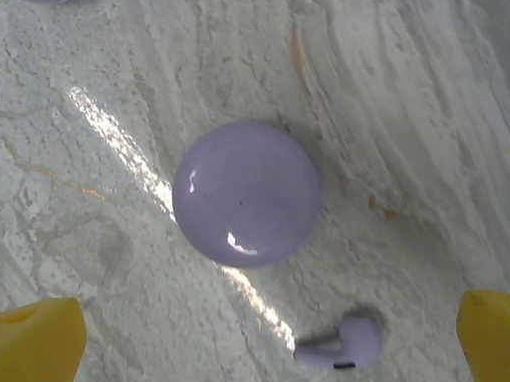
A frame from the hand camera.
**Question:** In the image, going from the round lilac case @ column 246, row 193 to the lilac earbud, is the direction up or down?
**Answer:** down

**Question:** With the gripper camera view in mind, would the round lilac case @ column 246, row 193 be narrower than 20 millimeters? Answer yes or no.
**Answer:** no

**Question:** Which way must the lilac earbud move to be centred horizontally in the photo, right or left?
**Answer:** left

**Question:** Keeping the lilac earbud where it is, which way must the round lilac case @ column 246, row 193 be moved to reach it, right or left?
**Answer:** right

